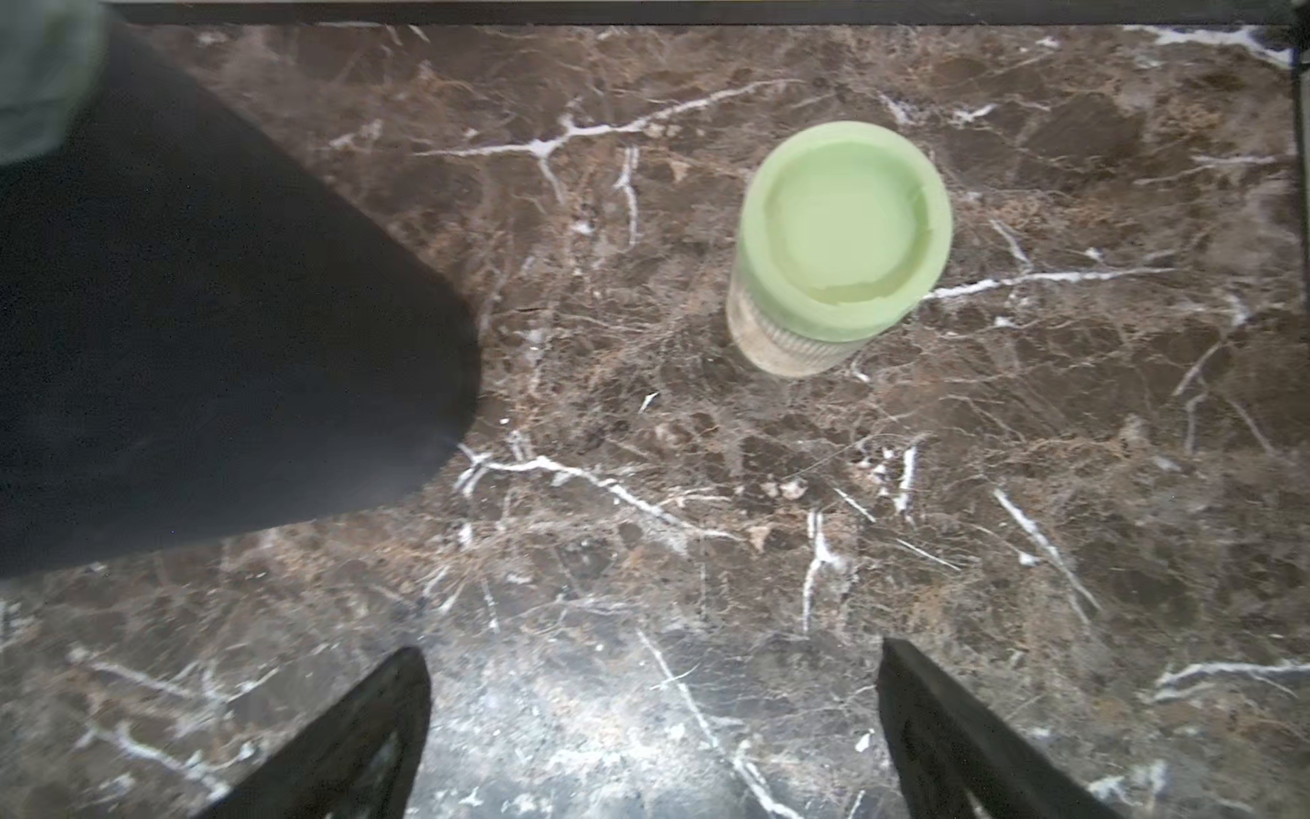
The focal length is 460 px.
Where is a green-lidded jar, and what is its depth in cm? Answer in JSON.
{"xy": [844, 233], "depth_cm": 18.1}
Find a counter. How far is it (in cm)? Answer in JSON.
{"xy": [639, 496], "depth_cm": 30.8}
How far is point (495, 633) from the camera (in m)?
0.307
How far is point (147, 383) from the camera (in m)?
0.128
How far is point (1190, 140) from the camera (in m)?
0.299
